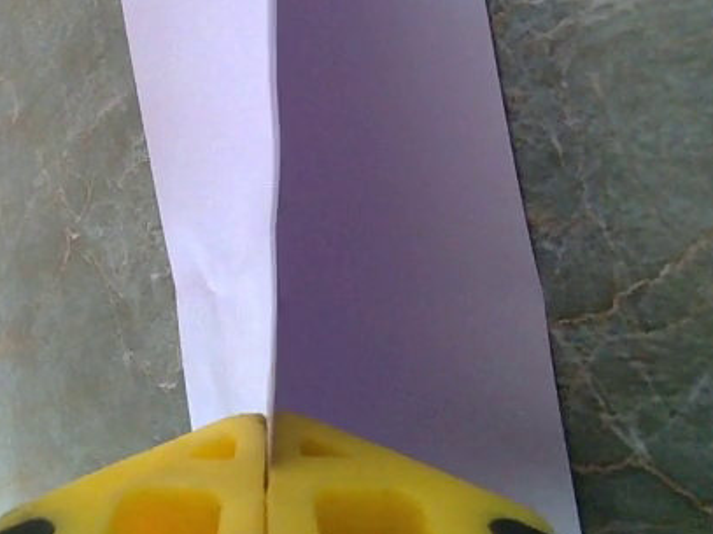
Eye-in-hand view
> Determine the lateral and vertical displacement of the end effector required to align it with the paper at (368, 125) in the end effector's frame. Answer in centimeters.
right: 1.6 centimeters, up: 3.3 centimeters
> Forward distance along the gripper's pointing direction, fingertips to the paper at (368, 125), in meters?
0.036 meters
